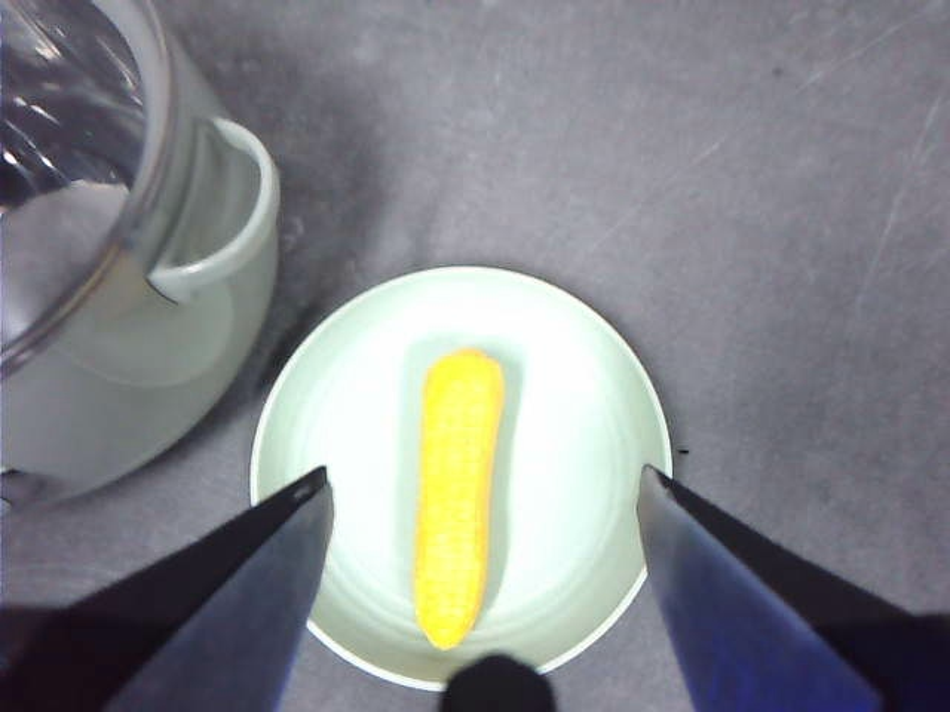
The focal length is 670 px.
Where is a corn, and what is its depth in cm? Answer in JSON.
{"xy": [463, 396], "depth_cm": 31.4}
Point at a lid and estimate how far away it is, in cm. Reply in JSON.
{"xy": [74, 110], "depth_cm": 34.3}
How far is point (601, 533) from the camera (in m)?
0.328
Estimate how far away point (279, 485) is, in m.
0.327
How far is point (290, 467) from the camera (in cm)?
33.4
